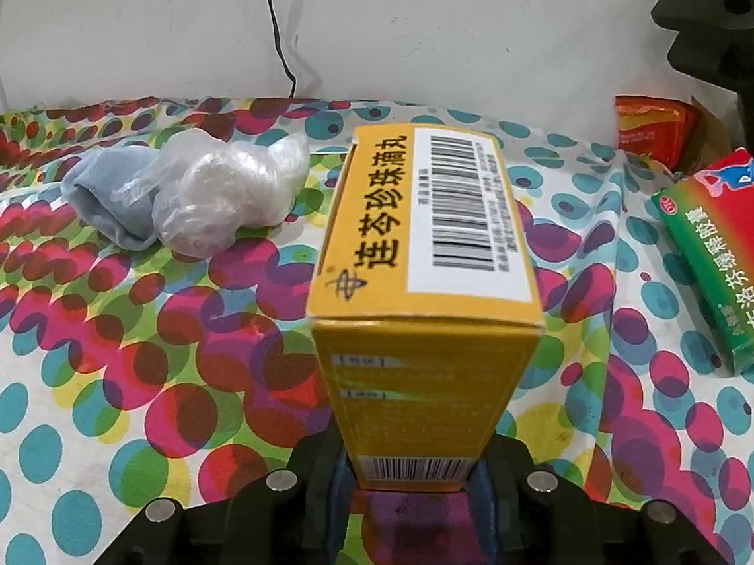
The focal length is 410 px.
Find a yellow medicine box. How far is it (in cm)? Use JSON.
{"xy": [423, 301], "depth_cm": 4.9}
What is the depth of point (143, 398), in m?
0.122
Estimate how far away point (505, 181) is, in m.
0.068
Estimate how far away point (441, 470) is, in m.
0.089
